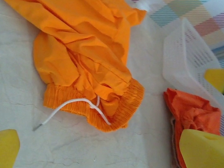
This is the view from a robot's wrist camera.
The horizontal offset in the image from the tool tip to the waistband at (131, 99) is 67 mm to the right.
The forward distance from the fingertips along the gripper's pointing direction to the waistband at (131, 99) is 205 mm.
